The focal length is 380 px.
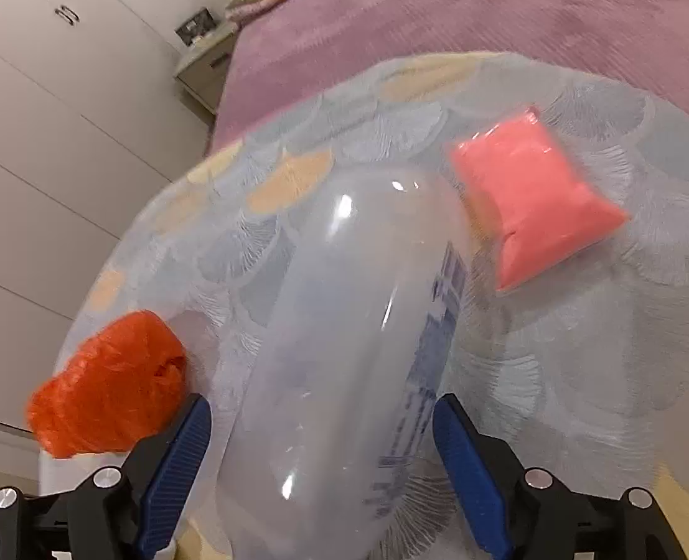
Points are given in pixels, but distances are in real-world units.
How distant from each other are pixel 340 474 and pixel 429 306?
0.05m

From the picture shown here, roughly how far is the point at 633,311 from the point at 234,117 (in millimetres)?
808

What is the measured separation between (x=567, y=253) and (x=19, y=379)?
1.10 meters

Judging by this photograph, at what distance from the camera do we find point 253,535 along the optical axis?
8.6 cm

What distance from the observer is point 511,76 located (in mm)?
163

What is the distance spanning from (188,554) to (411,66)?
296 millimetres

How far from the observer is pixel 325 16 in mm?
786

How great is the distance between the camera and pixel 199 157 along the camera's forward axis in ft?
5.71

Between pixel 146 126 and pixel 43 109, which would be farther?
pixel 146 126

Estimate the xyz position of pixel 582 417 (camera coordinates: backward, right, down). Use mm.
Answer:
(-99, 76, 42)

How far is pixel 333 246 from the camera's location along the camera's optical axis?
0.358ft

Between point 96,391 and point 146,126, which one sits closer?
point 96,391

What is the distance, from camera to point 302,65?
70.2cm

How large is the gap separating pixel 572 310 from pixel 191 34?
2.27 m

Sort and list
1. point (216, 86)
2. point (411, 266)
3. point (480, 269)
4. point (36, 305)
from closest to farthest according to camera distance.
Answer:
1. point (411, 266)
2. point (480, 269)
3. point (36, 305)
4. point (216, 86)

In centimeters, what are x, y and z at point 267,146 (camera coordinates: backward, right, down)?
(-23.8, -4.9, -8.8)

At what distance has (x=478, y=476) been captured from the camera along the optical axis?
7.7 centimetres

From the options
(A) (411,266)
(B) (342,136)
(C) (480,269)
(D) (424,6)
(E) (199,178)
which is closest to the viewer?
(A) (411,266)

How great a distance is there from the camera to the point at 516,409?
0.11 metres

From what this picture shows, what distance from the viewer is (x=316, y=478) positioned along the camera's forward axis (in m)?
0.09

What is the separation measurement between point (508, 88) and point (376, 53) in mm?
524

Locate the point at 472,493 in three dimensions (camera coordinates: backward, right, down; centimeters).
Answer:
(-7.8, 3.1, 5.0)

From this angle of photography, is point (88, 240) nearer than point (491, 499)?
No
